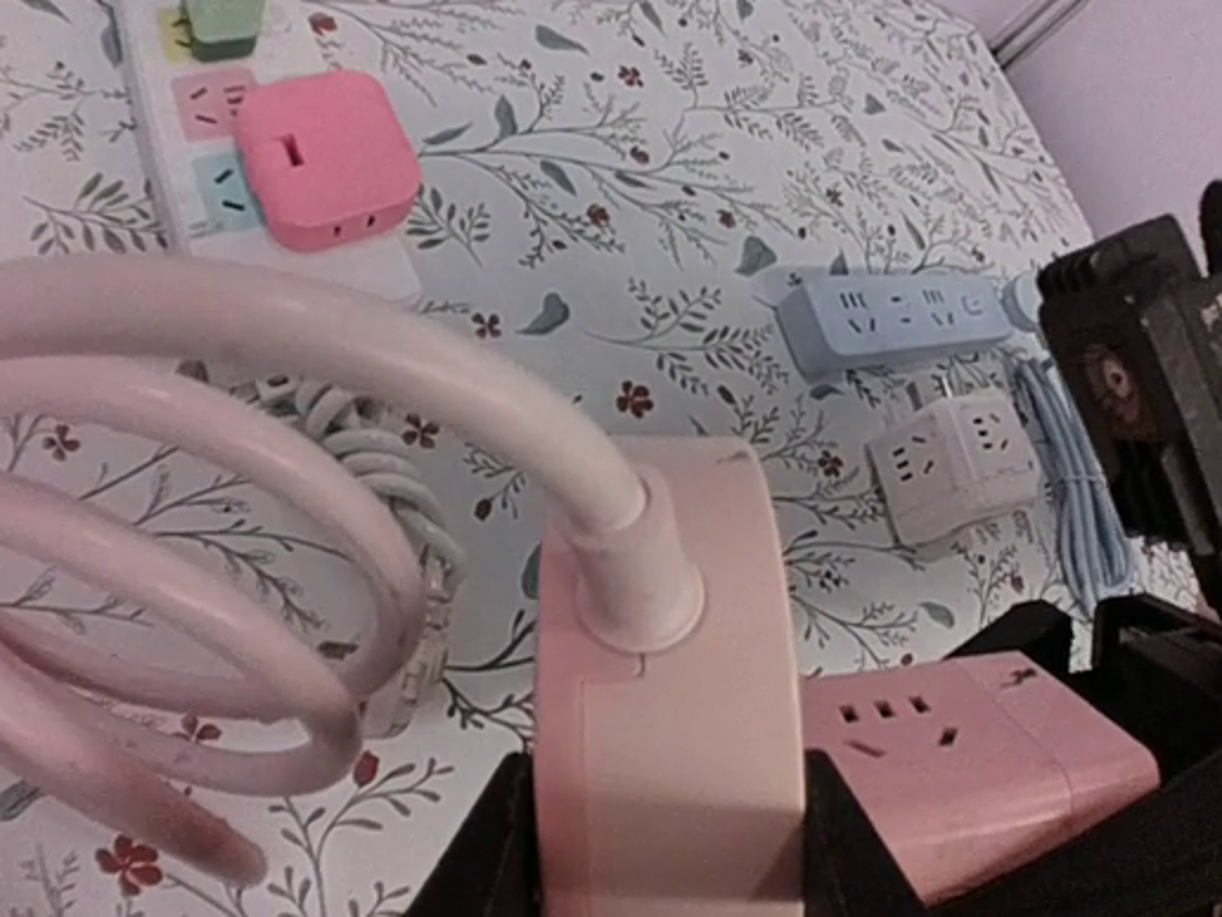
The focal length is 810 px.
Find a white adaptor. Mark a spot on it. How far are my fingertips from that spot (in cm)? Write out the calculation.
Where the fingertips would meet: at (667, 796), depth: about 9.3 cm
White adaptor: at (960, 465), depth: about 34.7 cm
Forward = object depth - fingertip depth = 34.7 - 9.3 = 25.4 cm
Right of the fingertips: about 13.3 cm
Down from the fingertips: about -1.3 cm
Straight-line distance = sqrt(forward^2 + right^2 + down^2) = sqrt(25.4^2 + 13.3^2 + (-1.3)^2) = 28.7 cm
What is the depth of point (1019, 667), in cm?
13.0
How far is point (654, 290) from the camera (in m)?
0.369
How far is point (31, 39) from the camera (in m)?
0.254
